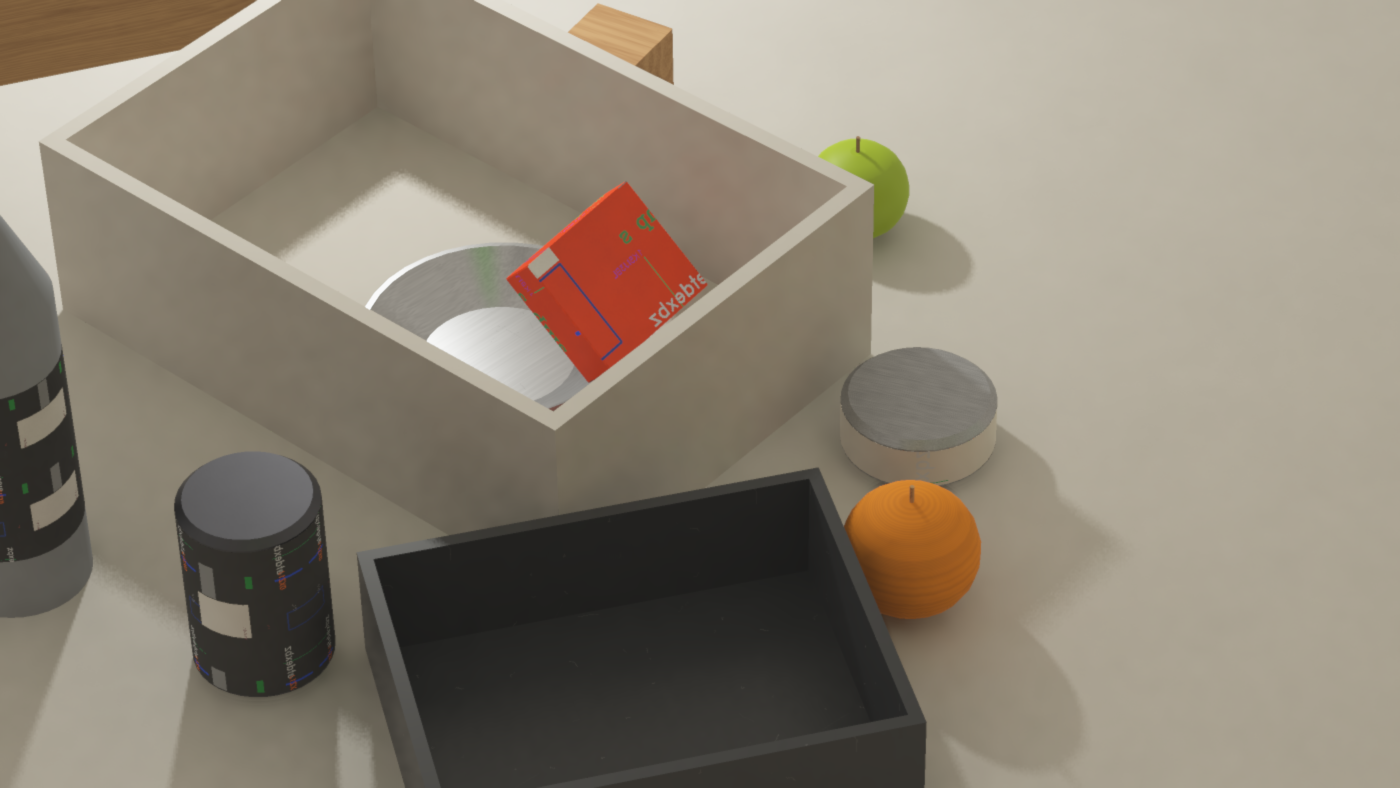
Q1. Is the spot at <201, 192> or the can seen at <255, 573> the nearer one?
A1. can seen at <255, 573>

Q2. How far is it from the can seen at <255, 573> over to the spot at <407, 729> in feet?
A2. 0.4

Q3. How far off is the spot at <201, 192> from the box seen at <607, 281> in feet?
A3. 0.9

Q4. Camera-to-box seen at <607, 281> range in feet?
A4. 7.5

